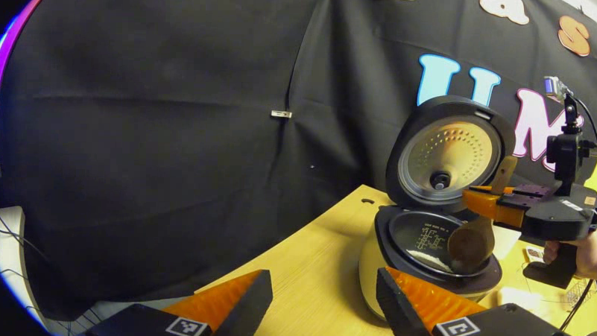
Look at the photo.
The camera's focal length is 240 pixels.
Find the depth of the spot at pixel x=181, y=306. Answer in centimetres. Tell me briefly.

The spot at pixel x=181, y=306 lies at roughly 9.2 centimetres from the camera.

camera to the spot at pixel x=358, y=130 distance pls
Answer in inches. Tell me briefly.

Looking through the camera, the spot at pixel x=358, y=130 is about 37.0 inches away.

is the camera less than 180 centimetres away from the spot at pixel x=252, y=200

yes

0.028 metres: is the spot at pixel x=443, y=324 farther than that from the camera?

yes

